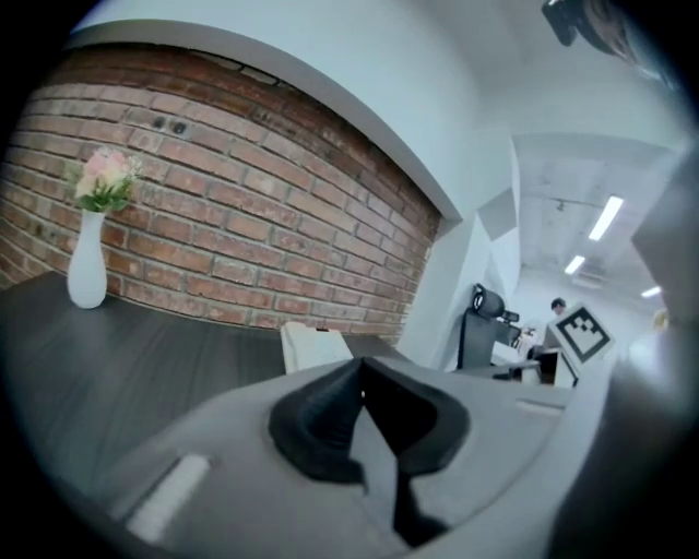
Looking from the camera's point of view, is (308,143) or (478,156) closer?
(308,143)

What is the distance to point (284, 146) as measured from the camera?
37.4cm

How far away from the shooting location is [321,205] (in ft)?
1.588

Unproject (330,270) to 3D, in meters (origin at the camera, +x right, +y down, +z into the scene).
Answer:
(-0.082, -0.027, 0.554)

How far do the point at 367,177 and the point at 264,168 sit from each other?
0.349 m

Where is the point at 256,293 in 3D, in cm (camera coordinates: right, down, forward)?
(-28.3, 4.3, 43.2)

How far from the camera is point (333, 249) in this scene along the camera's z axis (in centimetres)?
54.2

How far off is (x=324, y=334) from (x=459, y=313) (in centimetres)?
76.3

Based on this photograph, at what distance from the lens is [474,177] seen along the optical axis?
0.708 metres

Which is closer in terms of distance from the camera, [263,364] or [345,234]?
[263,364]

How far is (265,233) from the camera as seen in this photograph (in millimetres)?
414

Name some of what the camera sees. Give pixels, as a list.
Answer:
- phone (315, 346)

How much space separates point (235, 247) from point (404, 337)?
87.7cm

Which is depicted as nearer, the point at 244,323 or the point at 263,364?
the point at 263,364

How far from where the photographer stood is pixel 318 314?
0.567 meters

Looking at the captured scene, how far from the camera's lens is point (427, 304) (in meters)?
0.815

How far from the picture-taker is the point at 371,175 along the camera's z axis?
553 millimetres

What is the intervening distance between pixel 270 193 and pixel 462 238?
0.856m
